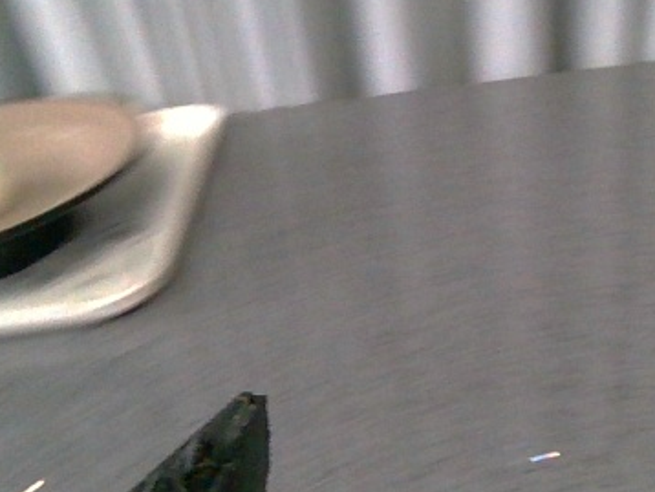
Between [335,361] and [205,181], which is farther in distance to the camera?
[205,181]

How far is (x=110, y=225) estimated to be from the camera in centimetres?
48.0

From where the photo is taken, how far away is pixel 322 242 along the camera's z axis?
43.3 centimetres

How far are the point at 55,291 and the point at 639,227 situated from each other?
327 millimetres

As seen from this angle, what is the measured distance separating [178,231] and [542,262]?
0.222m

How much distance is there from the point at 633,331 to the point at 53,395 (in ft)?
0.870

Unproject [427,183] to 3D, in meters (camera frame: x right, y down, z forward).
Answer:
(0.068, -0.042, 0.487)

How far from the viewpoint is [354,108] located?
2.088ft

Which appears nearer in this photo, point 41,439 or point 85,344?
point 41,439

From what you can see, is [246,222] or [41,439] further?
[246,222]

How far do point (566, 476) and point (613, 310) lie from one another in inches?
4.33

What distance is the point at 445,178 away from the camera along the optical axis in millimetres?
490

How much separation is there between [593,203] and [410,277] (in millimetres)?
132

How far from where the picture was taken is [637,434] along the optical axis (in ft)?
0.876

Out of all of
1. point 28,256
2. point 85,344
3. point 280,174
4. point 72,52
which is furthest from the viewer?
point 72,52

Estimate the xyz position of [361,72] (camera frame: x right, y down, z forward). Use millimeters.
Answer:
(29, -146, 615)

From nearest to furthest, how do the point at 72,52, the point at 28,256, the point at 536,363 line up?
the point at 536,363 → the point at 28,256 → the point at 72,52

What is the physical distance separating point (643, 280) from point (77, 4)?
18.07 inches

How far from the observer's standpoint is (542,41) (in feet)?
1.943

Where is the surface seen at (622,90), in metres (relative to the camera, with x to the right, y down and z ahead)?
(0.255, -0.135, 0.604)

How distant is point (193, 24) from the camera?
0.580 m

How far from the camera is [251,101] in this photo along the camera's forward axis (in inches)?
24.27

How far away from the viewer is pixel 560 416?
282 millimetres
